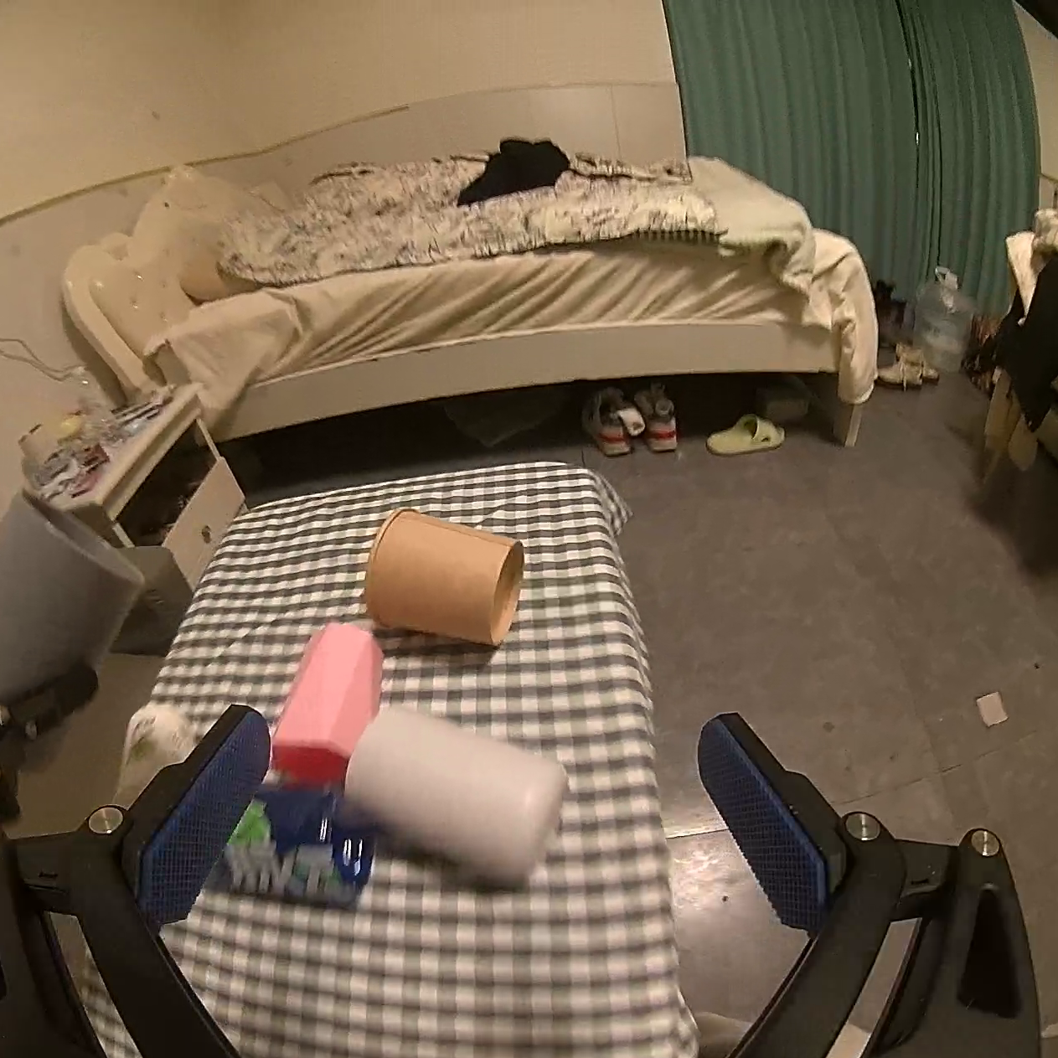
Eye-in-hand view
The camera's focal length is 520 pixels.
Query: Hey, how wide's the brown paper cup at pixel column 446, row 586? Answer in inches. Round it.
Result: Approx. 3 in.
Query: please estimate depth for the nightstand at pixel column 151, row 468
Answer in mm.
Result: Approx. 961 mm.
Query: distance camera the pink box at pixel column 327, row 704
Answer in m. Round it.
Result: Approx. 0.28 m.
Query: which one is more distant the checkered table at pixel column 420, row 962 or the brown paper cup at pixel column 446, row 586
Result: The brown paper cup.
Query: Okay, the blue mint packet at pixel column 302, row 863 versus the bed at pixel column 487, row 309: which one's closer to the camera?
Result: The blue mint packet.
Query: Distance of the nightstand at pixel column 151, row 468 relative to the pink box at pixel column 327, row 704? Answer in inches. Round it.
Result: Approx. 39 in.
